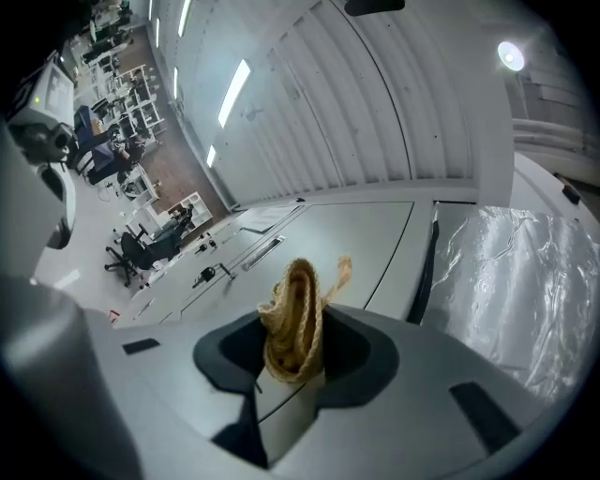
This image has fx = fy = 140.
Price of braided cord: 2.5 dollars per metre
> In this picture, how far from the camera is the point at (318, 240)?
Somewhere near 23.9 cm.
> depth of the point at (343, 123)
It's about 106.3 cm away.
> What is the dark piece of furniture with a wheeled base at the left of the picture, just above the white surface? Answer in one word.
chair
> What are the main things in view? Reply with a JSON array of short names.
["gripper", "bundle of tan rope or braided cord", "white work surface", "clear shiny plastic", "office chairs", "shelves", "ceiling lights", "corrugated wall or ceiling panels"]
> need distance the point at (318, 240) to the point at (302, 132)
Best guess: 166.7 cm.
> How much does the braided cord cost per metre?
The braided cord costs 2.5 dollars per metre.
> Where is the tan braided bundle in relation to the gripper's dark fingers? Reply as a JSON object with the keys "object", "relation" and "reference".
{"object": "tan braided bundle", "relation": "between", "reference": "gripper's dark fingers"}
